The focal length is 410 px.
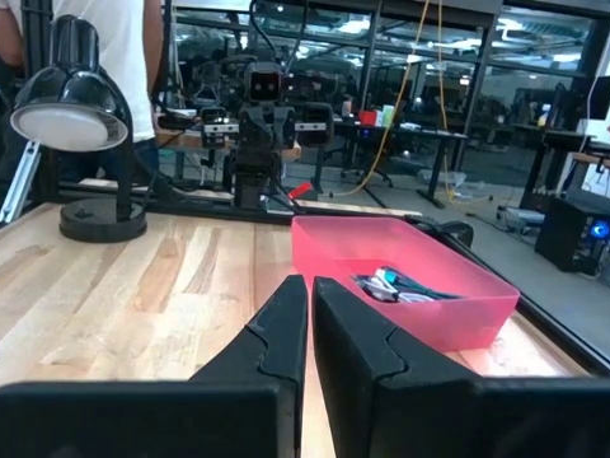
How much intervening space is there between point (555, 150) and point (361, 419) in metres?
4.70

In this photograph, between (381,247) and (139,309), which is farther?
(381,247)

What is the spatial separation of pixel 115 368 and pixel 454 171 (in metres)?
5.00

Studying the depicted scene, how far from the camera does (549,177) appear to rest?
411.4 cm

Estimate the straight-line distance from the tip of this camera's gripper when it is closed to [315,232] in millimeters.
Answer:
516

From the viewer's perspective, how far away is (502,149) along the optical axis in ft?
15.91

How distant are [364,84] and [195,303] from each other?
4.28 m

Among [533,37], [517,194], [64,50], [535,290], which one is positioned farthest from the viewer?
[517,194]

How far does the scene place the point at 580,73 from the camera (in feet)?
14.48

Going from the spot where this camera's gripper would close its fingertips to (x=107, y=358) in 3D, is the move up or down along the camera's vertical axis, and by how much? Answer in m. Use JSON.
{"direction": "down", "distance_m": 0.095}

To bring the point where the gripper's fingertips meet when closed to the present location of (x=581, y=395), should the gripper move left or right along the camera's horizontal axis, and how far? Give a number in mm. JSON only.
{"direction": "right", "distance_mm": 21}

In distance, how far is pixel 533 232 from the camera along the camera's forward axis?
153.47 inches

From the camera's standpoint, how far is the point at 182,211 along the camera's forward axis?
0.74 m

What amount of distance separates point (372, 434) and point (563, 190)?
4471 millimetres

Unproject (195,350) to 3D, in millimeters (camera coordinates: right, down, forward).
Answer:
(-104, 114, 385)

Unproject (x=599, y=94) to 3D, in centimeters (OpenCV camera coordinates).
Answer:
(250.9, -114.7, 369.7)

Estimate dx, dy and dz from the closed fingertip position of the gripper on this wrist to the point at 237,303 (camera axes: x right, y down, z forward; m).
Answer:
(-0.083, 0.068, 0.371)

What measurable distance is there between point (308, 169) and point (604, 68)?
310.8cm

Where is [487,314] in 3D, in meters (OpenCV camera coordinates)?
(0.187, 0.089, 0.440)

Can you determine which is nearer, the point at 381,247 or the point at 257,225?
the point at 381,247

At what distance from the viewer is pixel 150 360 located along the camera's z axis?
0.36 meters

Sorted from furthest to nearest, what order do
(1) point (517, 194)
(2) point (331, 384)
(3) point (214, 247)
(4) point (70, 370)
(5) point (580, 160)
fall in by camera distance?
(1) point (517, 194) → (5) point (580, 160) → (3) point (214, 247) → (4) point (70, 370) → (2) point (331, 384)

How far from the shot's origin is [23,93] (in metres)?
0.44

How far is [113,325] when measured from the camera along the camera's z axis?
1.316 ft

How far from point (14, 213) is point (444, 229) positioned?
74.3 cm

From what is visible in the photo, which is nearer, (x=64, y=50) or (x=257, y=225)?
(x=64, y=50)

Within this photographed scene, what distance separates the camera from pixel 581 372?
451 millimetres
